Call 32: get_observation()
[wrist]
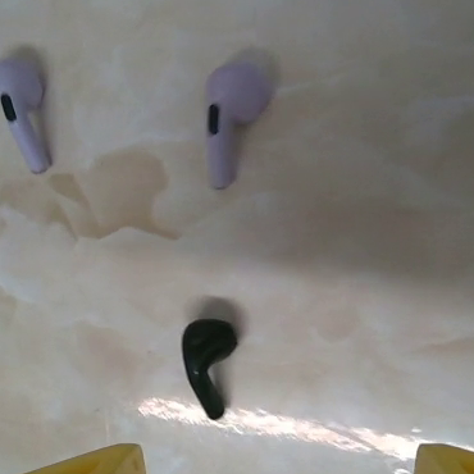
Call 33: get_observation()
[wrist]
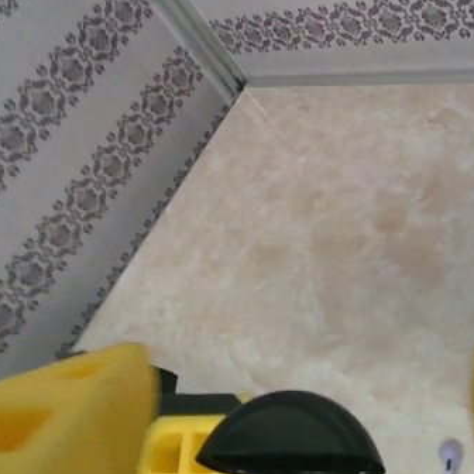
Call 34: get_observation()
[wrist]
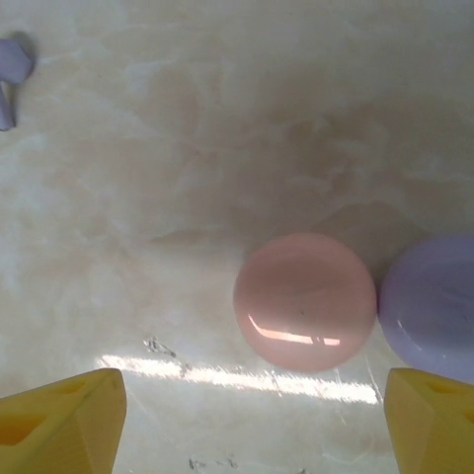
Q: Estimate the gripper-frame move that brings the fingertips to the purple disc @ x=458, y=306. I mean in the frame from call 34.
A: 0.064 metres to the right, 0.002 metres up and 0.030 metres forward to reach the purple disc @ x=458, y=306.
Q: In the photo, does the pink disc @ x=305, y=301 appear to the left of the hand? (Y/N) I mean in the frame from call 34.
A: N
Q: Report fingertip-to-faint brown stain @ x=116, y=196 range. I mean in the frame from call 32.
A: Approximately 0.099 metres.
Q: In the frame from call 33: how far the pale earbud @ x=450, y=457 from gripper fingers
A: roughly 0.384 metres
